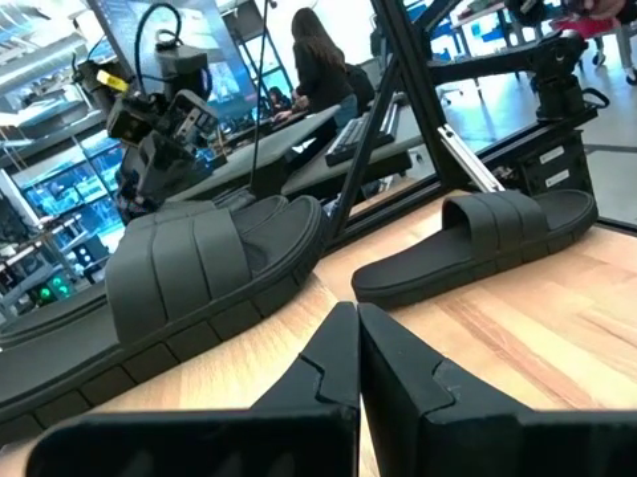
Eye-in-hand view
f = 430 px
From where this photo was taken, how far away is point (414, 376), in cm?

I'd say 6.7 cm.

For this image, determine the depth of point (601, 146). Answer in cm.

Somewhere near 288.3 cm.

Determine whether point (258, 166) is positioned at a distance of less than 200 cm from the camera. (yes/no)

yes

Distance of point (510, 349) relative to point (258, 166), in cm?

Best guess: 79.2 cm.

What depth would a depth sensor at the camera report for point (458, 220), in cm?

49.4 cm or so.

